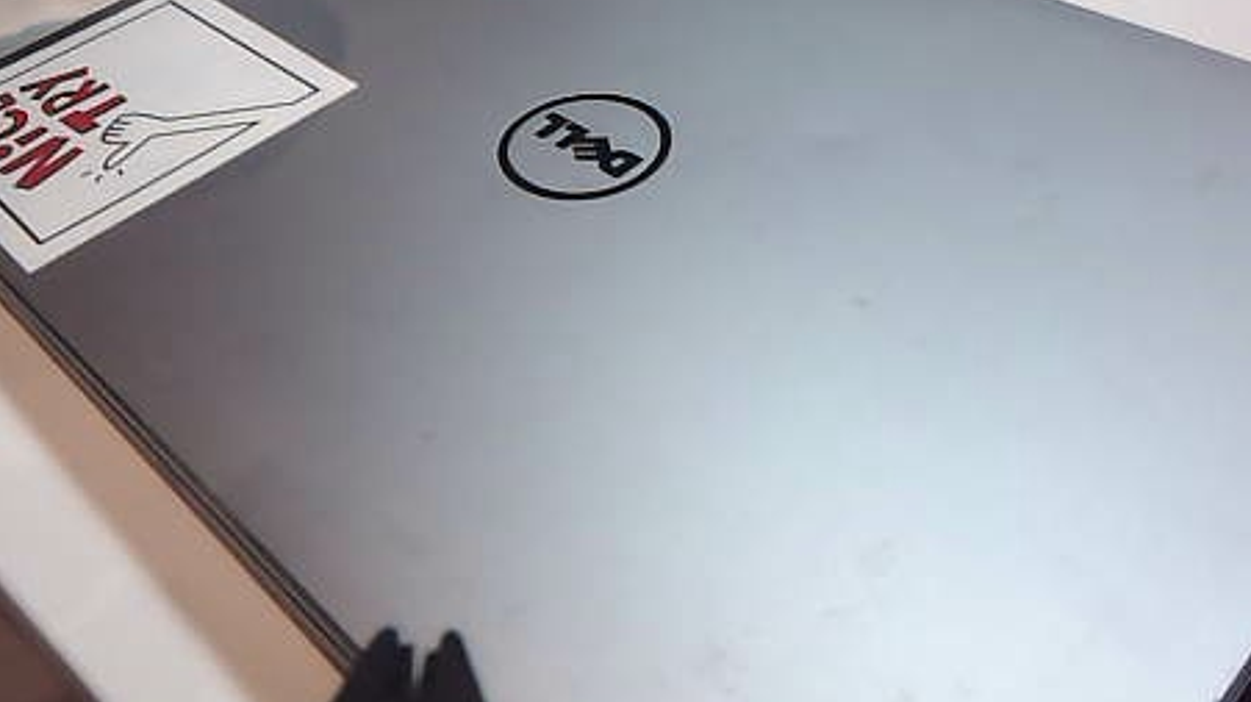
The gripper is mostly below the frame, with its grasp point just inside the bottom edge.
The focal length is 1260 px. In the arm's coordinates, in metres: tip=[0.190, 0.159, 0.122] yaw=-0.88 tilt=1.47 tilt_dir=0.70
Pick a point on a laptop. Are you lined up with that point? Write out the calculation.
Laptop: at (855, 353)
Going straight down, the gripper lands: below the picture
Error right in the picture ≈ 0.057 m
Error up in the picture ≈ 0.113 m
Picture right, in the arm's axes = (cos(yaw), sin(yaw)) = (cos(-0.88), sin(-0.88)) = (0.637, -0.771)
Picture up, in the arm's axes = (-sin(yaw), cos(yaw)) = (0.771, 0.637)
Move = error right × picture right + error up × picture up = 0.057 × (0.637, -0.771) + 0.113 × (0.771, 0.637) = (0.123, 0.028) m
Target = tip + move = (0.190, 0.159) + (0.123, 0.028) = (0.313, 0.187) m
Length of the move = √(0.123² + 0.028²) = 0.126 m
Lined up (within 0.02 m)? 0.126 ≥ 0.02, so no
